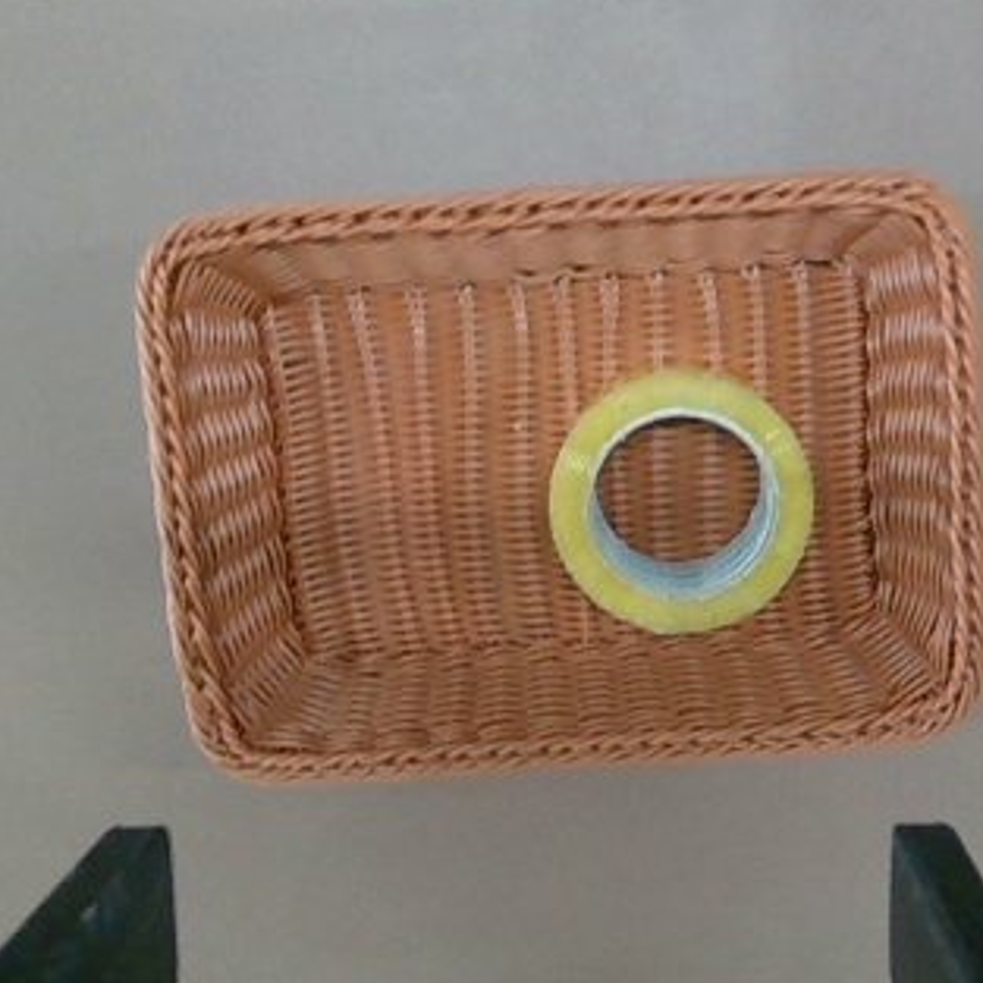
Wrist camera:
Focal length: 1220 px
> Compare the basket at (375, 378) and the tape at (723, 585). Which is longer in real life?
The basket.
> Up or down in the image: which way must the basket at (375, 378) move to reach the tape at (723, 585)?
Down.
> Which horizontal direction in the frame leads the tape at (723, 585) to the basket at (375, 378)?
Left.
